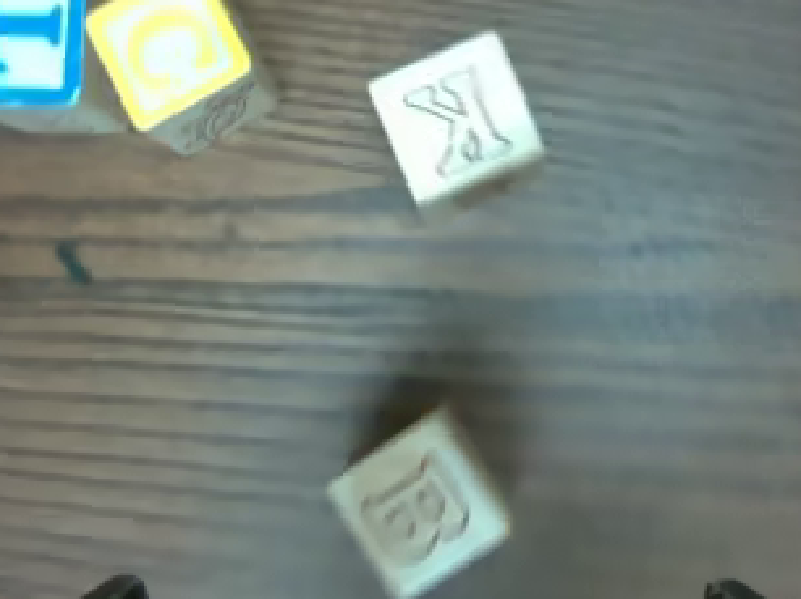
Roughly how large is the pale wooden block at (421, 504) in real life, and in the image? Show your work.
Actual span ≈ 3.1 cm
Opposite edges: (383, 444), (461, 568)
Span in pixels = sqrt((461 - 383)^2 + (568 - 444)^2) = 146 px
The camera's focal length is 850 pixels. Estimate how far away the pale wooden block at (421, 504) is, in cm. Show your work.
Depth = focal length * actual span / span in pixels = 850 * 3.1 / 146 = 18.0 cm
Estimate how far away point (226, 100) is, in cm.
19.5
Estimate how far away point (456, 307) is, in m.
0.211
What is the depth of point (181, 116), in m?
0.191
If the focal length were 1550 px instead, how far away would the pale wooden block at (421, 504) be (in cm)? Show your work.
Depth = focal length * actual span / span in pixels = 1550 * 3.1 / 146 = 32.9 cm
